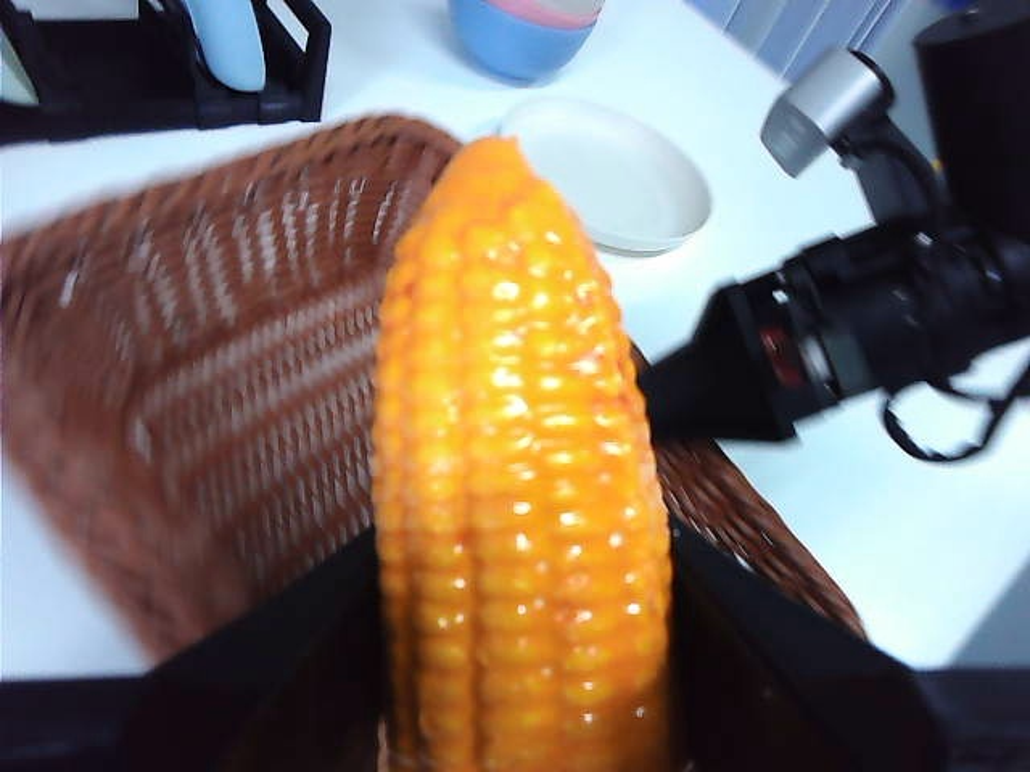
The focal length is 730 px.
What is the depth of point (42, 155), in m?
0.473
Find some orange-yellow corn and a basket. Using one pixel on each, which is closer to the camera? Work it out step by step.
Orange-yellow corn: at (517, 483), depth ≈ 9.3 cm
Basket: at (208, 356), depth ≈ 33.0 cm
Depths: 9.3 < 33.0
Closer to the camera: orange-yellow corn
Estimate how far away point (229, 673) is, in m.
0.079
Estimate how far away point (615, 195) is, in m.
0.658
